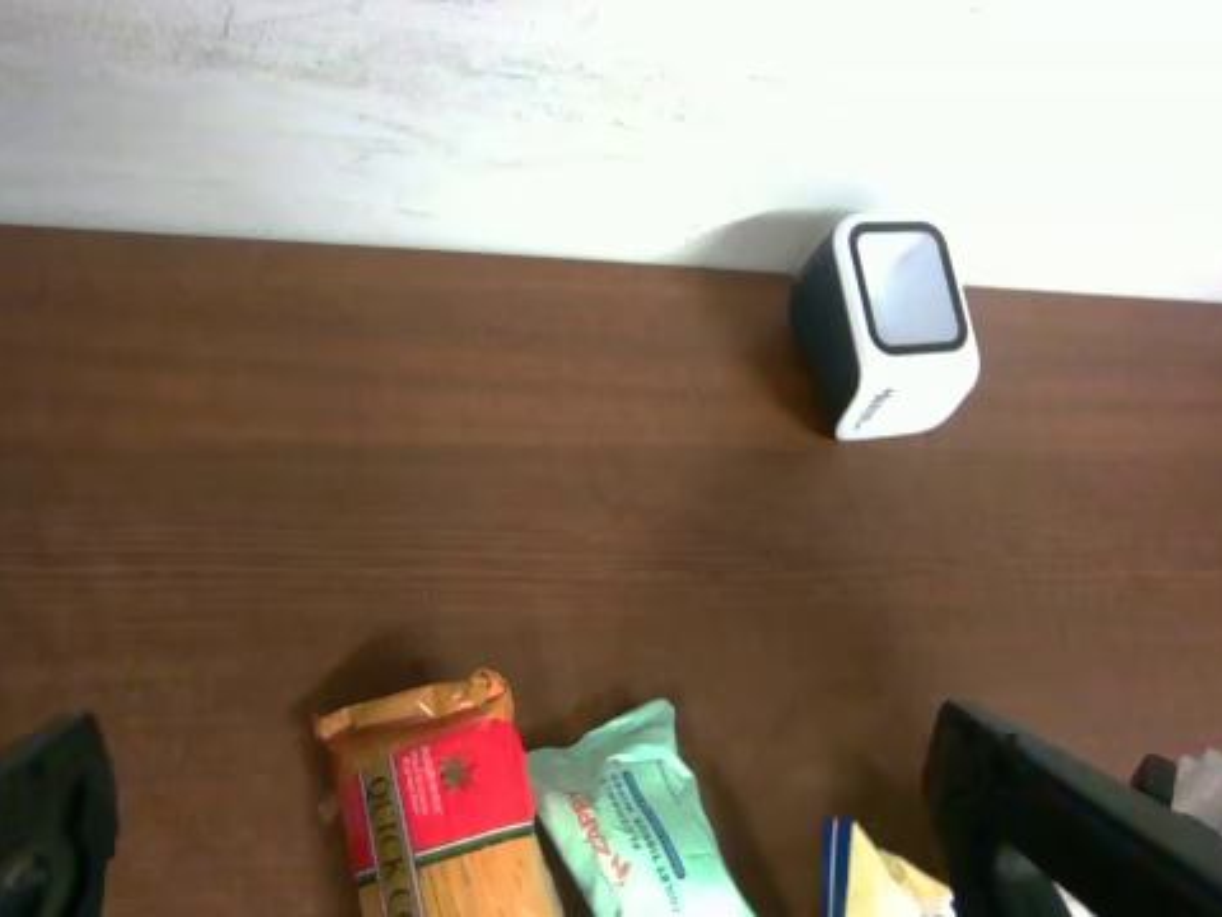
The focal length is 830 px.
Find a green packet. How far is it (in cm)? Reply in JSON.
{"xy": [614, 785], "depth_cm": 36.4}
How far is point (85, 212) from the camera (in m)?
0.498
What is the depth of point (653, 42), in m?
0.437
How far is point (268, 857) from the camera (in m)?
0.354
